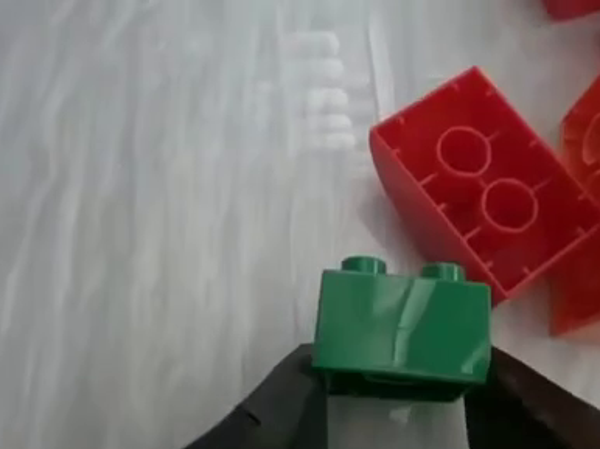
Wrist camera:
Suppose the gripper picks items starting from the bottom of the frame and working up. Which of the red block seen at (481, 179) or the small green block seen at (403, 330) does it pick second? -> the red block
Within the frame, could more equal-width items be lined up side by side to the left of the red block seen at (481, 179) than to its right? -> yes
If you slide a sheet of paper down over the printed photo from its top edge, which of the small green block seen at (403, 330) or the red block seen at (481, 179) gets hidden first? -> the red block
